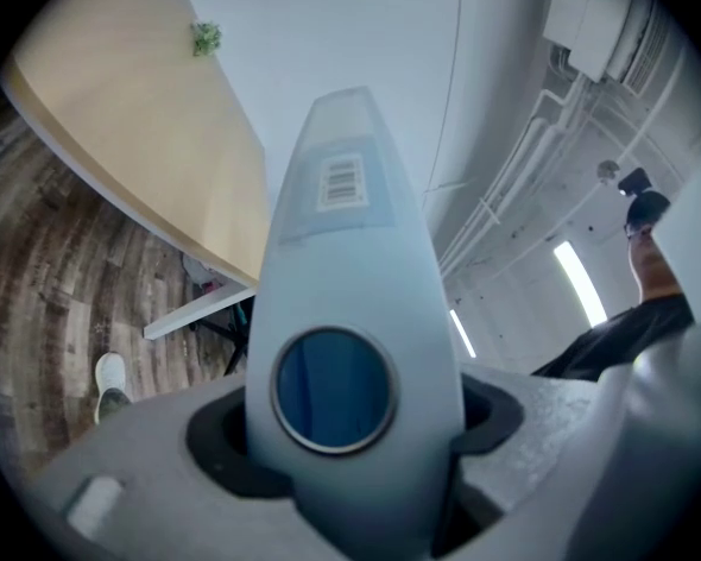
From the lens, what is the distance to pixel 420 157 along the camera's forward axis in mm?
1533

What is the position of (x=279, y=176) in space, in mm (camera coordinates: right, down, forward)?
(-547, -801, 1214)

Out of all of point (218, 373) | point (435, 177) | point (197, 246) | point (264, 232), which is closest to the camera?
point (197, 246)

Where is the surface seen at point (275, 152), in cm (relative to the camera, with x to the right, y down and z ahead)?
(-52.9, -88.9, 103.8)

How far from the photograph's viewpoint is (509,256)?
10.211ft

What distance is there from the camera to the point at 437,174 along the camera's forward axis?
1.825 metres

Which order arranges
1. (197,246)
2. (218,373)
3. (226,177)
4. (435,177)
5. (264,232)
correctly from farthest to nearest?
1. (435,177)
2. (218,373)
3. (264,232)
4. (226,177)
5. (197,246)

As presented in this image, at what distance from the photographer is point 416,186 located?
190.2cm

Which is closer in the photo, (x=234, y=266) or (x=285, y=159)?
(x=234, y=266)

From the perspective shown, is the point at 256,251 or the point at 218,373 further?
the point at 218,373

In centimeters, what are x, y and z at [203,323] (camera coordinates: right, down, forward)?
(-98.0, 29.4, 99.3)

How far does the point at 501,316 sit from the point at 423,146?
4.639 meters

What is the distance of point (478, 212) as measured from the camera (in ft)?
7.045

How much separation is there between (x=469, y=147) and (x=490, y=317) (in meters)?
4.485

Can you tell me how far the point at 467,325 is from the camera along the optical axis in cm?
500.3

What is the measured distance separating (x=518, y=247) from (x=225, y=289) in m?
4.496

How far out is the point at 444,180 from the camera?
1.957 meters

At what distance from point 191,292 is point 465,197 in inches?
140.91

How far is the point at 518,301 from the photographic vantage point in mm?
3266

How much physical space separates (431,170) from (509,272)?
131.86 inches

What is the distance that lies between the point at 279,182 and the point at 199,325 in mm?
1198

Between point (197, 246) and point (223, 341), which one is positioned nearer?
point (197, 246)

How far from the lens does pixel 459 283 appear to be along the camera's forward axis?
460.7 cm
